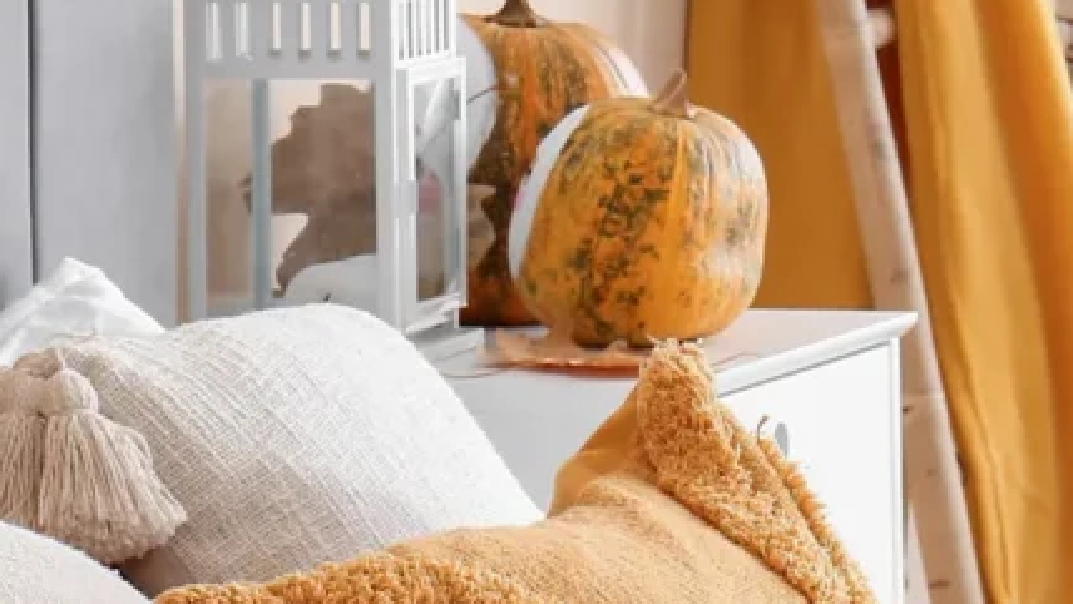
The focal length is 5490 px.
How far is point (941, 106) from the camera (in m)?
4.451
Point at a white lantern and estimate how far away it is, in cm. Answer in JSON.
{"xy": [372, 83], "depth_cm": 358.4}
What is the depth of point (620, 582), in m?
2.633
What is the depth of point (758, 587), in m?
2.705
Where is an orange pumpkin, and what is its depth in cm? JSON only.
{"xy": [517, 126], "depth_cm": 382.1}
